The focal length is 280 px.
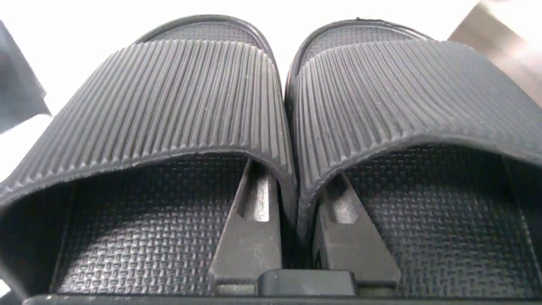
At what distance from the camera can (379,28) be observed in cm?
14.0

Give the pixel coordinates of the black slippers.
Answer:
[195,110]

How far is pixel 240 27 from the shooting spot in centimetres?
14.0

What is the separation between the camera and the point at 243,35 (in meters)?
0.136

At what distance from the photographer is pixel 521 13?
0.386 meters

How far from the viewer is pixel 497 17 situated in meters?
0.391

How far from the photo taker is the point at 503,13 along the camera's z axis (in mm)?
390
